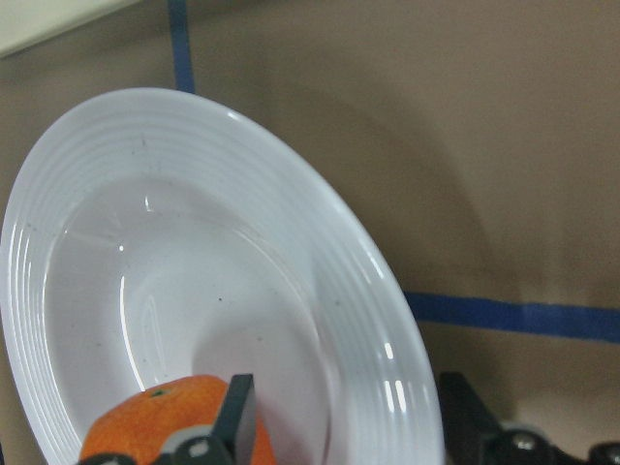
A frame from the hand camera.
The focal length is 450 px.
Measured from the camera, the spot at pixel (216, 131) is 6 inches away.
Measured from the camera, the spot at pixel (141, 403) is 6 inches away.
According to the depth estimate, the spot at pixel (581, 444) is 5 inches from the camera.
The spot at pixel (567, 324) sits 5 inches from the camera.
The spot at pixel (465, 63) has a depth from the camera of 5 inches.
